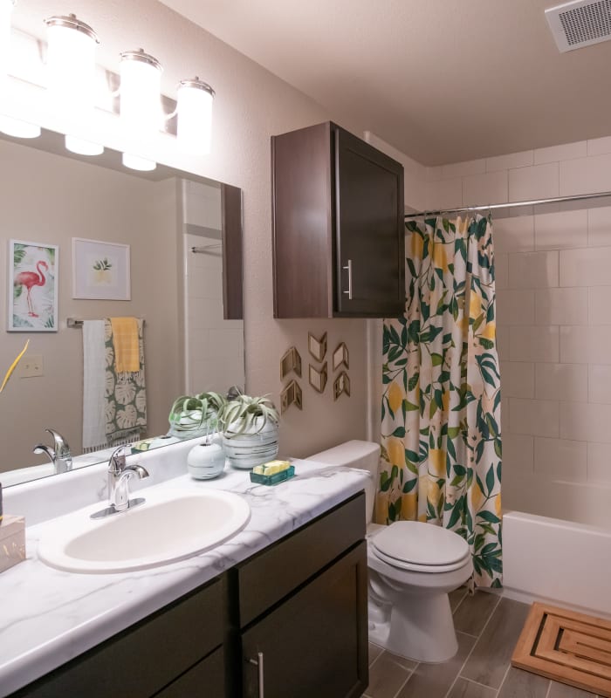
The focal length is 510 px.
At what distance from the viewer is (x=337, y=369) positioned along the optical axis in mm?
2533

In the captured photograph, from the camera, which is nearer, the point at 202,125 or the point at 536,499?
the point at 202,125

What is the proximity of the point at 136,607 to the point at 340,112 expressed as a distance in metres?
2.31

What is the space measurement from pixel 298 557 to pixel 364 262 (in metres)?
1.22

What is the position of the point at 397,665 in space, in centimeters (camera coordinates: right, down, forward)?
(36, 124, 200)

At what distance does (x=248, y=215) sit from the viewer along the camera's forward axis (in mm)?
1954

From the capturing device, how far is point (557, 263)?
119 inches

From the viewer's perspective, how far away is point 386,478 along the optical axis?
2.78 metres

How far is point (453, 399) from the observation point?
255 cm

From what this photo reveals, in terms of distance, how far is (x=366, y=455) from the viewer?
229 cm

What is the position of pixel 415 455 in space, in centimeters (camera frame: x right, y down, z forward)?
(59, 57, 270)

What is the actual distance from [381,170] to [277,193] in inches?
19.4

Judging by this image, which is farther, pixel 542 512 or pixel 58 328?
pixel 542 512

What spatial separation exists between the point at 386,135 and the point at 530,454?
2064 mm

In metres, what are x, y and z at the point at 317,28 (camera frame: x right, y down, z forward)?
(0.04, -1.13, 1.78)

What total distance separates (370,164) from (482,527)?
1796 mm

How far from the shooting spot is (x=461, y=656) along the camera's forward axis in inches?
79.9

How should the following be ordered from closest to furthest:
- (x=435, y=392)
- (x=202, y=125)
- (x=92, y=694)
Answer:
(x=92, y=694), (x=202, y=125), (x=435, y=392)

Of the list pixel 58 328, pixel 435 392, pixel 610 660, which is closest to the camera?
pixel 58 328

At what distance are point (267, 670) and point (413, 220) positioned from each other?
2.32 m

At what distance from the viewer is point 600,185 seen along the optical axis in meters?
2.85

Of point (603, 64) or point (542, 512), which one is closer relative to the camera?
point (603, 64)

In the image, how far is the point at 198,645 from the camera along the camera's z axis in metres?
1.01
